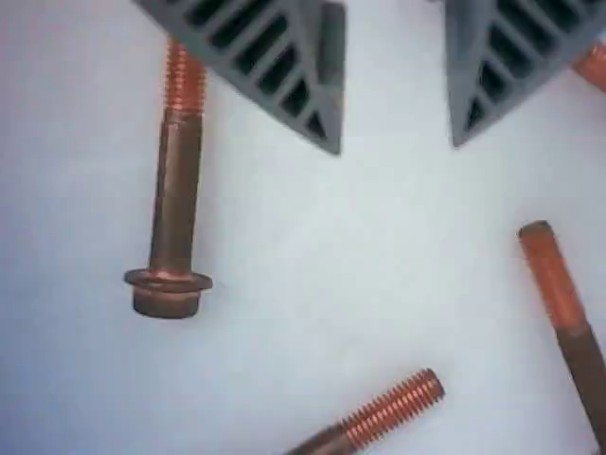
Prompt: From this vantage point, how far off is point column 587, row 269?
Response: ~225 millimetres

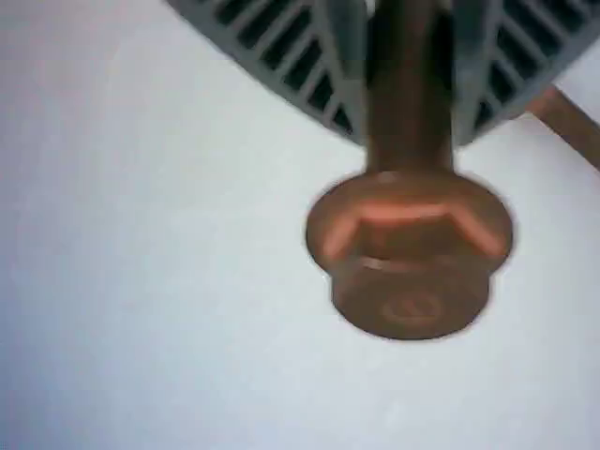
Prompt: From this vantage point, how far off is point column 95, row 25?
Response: ~275 millimetres

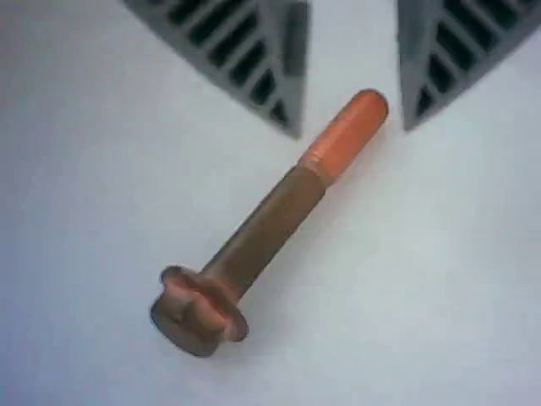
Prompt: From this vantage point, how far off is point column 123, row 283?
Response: ~216 millimetres

